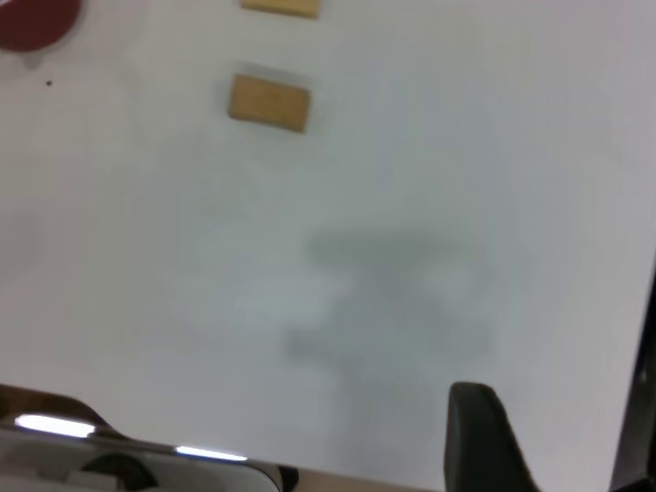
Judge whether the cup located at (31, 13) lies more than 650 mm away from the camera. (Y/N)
N
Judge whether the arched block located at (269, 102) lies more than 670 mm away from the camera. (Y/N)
N
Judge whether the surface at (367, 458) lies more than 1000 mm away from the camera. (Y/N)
N
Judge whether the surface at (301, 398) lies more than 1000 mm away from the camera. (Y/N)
N
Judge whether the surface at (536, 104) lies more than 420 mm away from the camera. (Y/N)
Y
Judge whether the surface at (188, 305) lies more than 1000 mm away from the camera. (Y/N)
N
